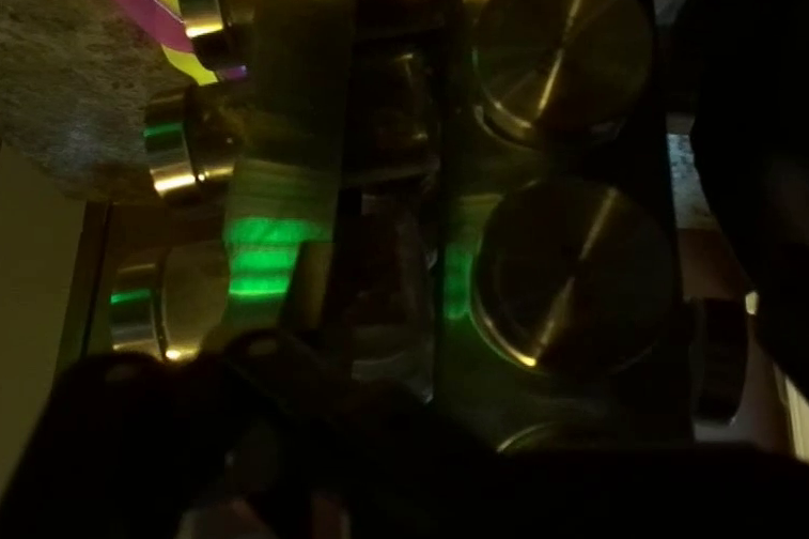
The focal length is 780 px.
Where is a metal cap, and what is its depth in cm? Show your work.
Position in the image: (563, 24)
Edge pixels: (473, 58), (651, 50)
Size in pixels = sqrt((651 - 473)^2 + (58 - 50)^2) = 178 px
Physical size ≈ 4.4 cm
Depth = focal length * physical size / size in pixels = 780 * 4.4 / 178 = 19.3 cm
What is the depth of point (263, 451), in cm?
11.7
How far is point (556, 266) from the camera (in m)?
0.174
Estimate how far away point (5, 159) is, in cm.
74.3
